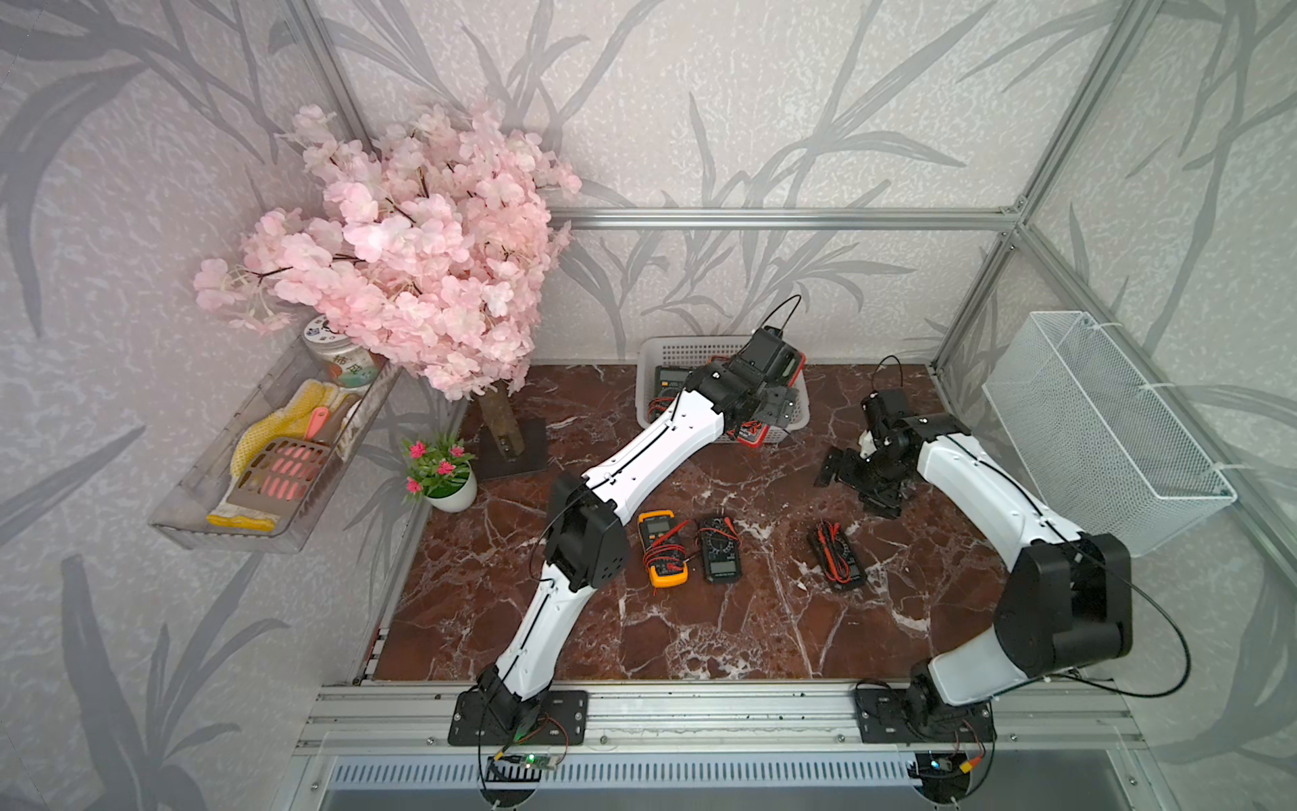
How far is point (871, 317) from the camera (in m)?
1.18
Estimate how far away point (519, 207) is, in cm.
70.0
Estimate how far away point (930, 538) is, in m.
0.94
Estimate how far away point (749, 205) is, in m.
0.97
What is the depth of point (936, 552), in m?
0.93
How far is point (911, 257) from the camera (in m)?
1.06
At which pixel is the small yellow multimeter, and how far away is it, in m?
(665, 558), 0.872 m
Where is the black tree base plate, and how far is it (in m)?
(490, 457), 1.048 m
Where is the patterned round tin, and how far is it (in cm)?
(359, 368), 73.6 cm
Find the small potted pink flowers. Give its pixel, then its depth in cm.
(440, 472), 87.8 cm
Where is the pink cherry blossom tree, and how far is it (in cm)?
(434, 236), 53.6 cm
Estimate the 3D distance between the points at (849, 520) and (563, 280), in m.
0.78
